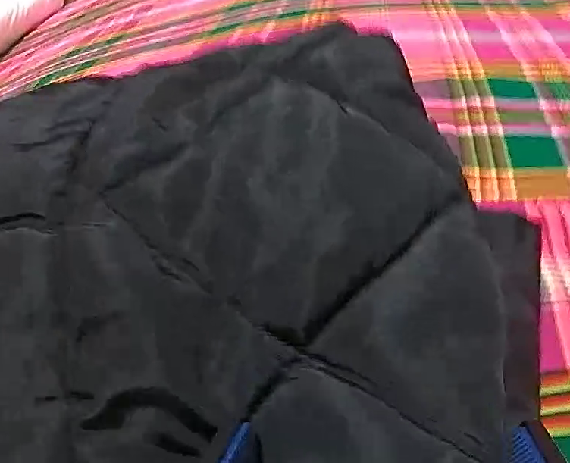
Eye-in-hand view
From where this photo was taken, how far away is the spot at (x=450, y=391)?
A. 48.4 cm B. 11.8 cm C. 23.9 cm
B
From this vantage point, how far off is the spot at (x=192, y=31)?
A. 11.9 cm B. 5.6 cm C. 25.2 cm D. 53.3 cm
D
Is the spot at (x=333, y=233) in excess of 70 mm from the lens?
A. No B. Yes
B
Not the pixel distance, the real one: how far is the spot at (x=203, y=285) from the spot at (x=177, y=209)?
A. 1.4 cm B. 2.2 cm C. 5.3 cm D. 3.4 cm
D
